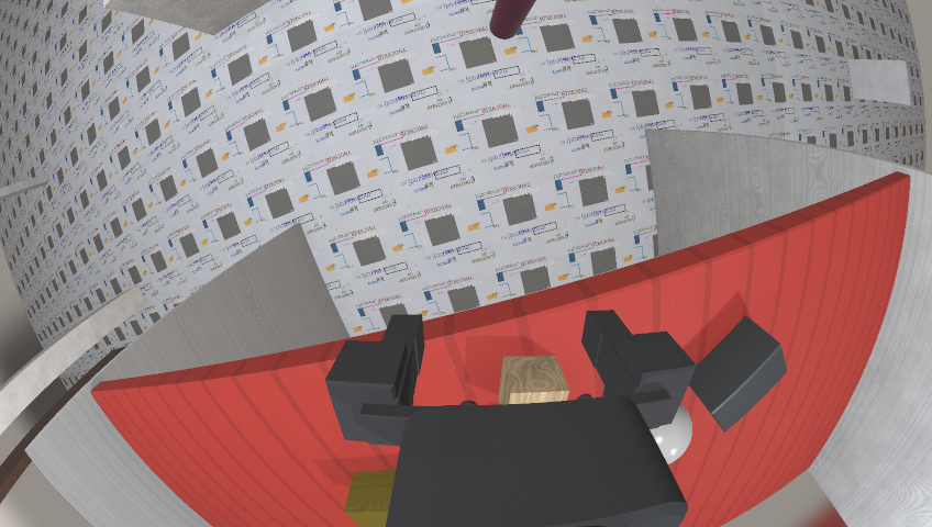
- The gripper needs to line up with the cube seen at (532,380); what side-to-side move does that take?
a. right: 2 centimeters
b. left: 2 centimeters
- a
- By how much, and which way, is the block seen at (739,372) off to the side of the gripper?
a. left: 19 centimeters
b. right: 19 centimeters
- b
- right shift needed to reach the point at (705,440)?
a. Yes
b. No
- a
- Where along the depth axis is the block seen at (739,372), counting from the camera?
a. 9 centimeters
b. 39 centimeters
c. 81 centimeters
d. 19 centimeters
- d
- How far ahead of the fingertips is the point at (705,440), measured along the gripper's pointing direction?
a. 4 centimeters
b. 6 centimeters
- b
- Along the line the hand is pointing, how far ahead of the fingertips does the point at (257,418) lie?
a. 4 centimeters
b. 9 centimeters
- a
